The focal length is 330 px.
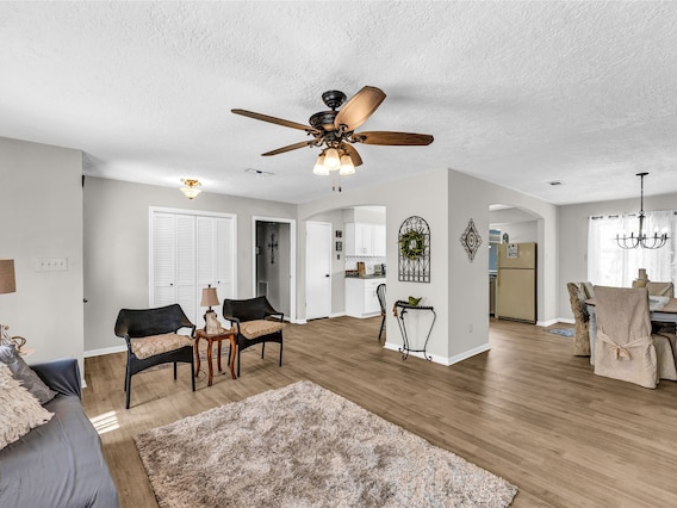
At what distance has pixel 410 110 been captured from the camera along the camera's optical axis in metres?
2.39

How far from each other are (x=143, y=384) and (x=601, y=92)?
4676 mm

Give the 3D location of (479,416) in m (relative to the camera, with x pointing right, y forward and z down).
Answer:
(1.18, 2.68, 1.35)

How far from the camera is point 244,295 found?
5.84m

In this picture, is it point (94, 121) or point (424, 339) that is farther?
point (424, 339)

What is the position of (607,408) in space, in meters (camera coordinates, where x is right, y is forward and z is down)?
(2.37, 2.81, 1.36)

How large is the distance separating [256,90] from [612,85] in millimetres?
2242

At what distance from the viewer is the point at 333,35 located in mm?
1586

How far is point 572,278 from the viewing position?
639 cm

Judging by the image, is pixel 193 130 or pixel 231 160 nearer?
pixel 193 130

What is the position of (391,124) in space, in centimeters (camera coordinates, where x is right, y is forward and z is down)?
(43, 263, -104)

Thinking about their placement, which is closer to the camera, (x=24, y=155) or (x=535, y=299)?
(x=24, y=155)

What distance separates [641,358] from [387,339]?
2.79 meters

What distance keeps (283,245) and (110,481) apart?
5.69 m

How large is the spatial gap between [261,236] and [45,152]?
188 inches

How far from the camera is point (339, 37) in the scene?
160 cm

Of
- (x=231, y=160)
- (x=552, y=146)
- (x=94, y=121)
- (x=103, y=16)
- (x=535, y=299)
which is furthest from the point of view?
(x=535, y=299)

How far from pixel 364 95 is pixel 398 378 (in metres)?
2.92

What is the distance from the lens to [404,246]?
4.37 meters

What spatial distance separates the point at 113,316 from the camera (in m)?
4.69

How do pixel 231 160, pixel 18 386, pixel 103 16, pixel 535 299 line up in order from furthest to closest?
pixel 535 299 > pixel 231 160 > pixel 18 386 > pixel 103 16

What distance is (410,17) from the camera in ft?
4.80

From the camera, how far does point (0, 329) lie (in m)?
2.37
